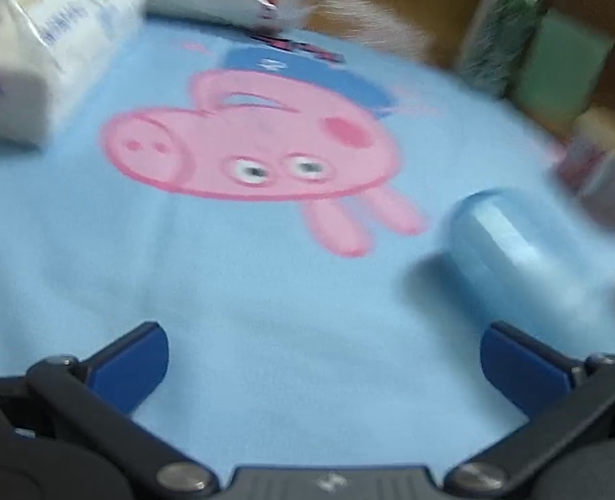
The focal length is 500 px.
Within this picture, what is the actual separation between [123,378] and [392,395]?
0.323ft

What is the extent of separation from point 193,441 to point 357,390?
0.060m

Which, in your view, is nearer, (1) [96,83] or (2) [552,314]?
(2) [552,314]

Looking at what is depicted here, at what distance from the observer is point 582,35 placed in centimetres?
42.8

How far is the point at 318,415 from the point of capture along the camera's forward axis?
159 millimetres

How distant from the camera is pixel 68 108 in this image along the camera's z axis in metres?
0.209

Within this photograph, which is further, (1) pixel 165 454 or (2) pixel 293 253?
(2) pixel 293 253

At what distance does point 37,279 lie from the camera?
0.520 feet

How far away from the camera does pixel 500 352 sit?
125mm

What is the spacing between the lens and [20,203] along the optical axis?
177 mm

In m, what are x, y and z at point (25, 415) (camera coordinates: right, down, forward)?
(-0.056, 0.034, 0.085)

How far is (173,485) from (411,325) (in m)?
0.152

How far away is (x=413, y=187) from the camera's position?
0.278 m

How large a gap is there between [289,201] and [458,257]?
8.2cm

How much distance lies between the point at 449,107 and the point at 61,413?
388 millimetres

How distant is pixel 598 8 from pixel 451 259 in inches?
18.00

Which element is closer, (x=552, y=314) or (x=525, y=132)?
(x=552, y=314)

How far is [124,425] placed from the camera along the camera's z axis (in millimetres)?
74

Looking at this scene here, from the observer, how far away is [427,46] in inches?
19.75

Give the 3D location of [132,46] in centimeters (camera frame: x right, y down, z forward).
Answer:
(-11.8, -13.3, 30.0)

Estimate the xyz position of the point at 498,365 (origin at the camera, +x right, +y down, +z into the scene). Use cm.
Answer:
(5.1, 3.2, 12.6)

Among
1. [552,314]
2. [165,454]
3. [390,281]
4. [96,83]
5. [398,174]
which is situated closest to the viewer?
[165,454]

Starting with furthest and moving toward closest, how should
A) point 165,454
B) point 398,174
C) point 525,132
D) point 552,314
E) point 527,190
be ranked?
point 525,132
point 527,190
point 398,174
point 552,314
point 165,454
